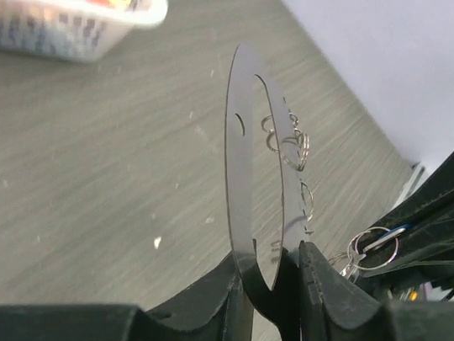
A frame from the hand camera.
Input: Approach-axis distance from fingertips to the key at (386, 238), please. (in metres) Answer in a sentence.
Output: The gripper's remaining advance to be level with the key at (386, 238) is 0.009 metres.
Input: Approach-axis distance from fingertips to the plate at (240, 168), please. (in metres) Answer in a sentence.
Output: The gripper's remaining advance to be level with the plate at (240, 168) is 0.007 metres.
Input: lateral delta fingertips to the key at (386, 238)
(in metres) Answer in a sentence.
Output: The arm's lateral step to align the jaws with the key at (386, 238) is 0.049 metres to the right.
Input: Is the plate at (240, 168) positioned to the left or right of the gripper in this frame? Answer in a sentence.
Output: For alignment with the plate at (240, 168), the direction of travel is left.
